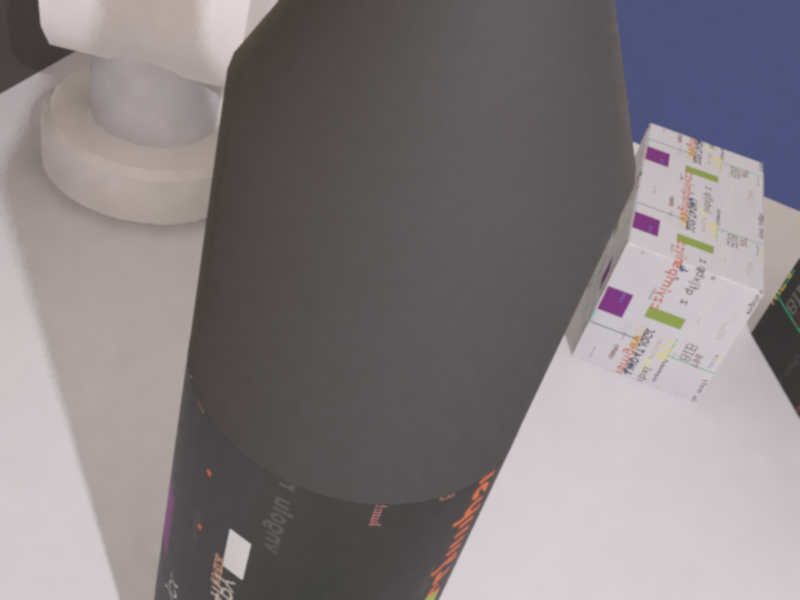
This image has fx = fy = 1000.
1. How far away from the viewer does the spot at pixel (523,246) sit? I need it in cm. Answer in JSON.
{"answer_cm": 18.1}
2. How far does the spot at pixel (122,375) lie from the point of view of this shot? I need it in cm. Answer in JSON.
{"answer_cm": 44.2}
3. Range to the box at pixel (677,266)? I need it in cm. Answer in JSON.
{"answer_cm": 47.5}
